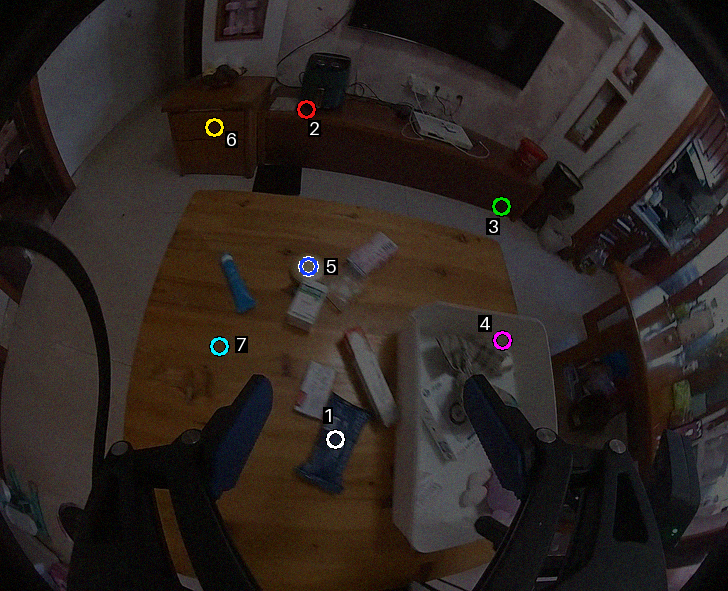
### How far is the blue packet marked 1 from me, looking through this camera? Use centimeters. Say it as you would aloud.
Thirty centimetres

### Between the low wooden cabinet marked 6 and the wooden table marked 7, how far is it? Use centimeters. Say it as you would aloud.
One hundred twenty-five centimetres

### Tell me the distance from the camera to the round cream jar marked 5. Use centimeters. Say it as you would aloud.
Forty-one centimetres

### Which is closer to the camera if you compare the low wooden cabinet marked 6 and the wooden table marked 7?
The wooden table

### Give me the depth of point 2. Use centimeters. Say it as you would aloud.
One hundred seventeen centimetres

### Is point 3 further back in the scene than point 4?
Yes

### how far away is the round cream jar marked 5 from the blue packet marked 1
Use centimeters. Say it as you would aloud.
Twenty-five centimetres

